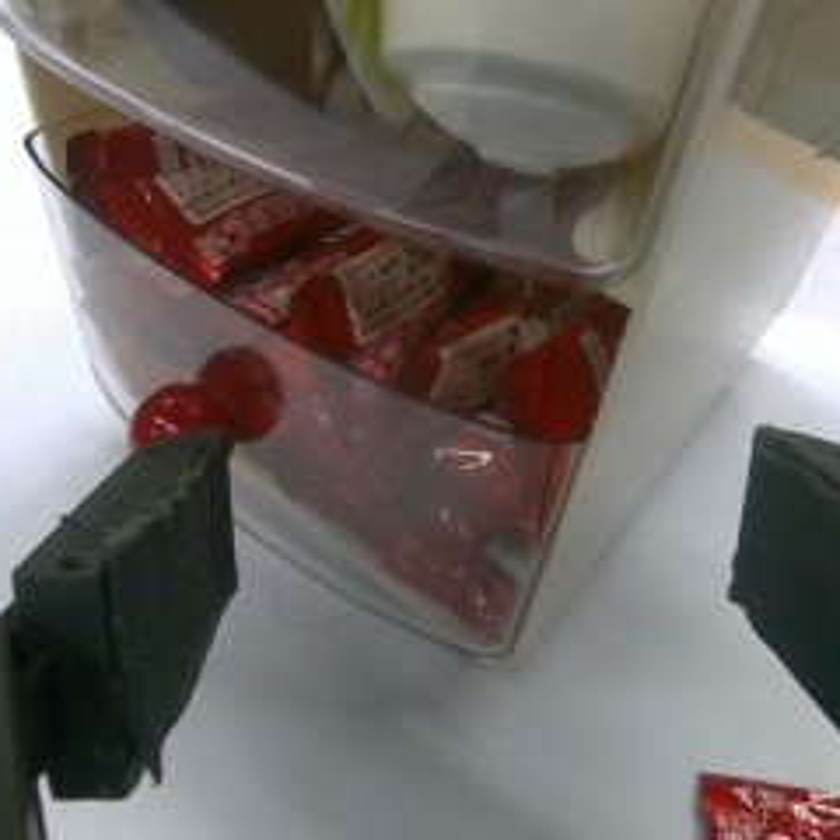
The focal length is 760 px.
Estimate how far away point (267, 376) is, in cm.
12.8
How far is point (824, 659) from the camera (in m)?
0.081
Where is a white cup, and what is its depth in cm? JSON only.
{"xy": [547, 78], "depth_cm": 7.5}
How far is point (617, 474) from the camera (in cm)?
13.1
